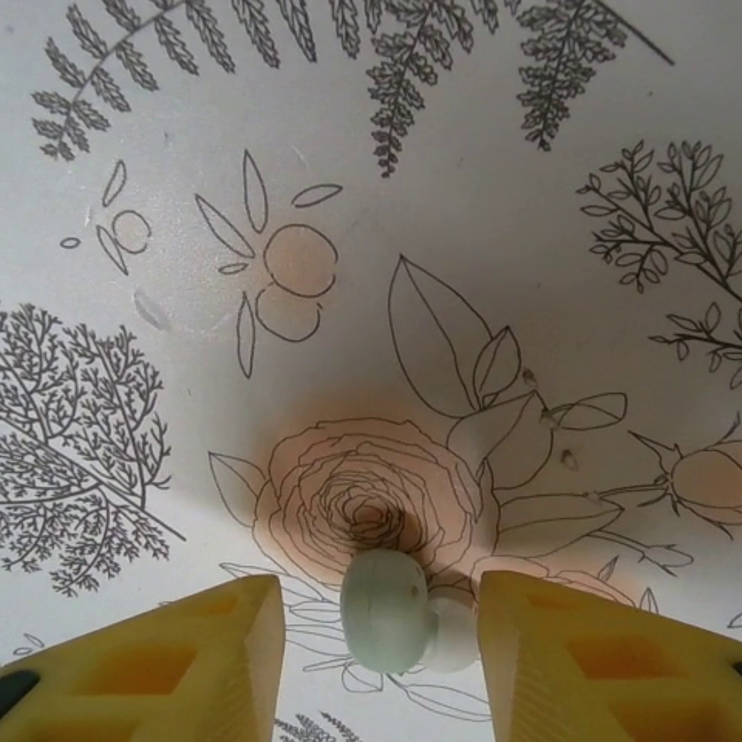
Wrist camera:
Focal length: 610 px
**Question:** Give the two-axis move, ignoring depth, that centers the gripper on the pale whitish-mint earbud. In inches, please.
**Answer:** 0.1 inches right; 0.2 inches down

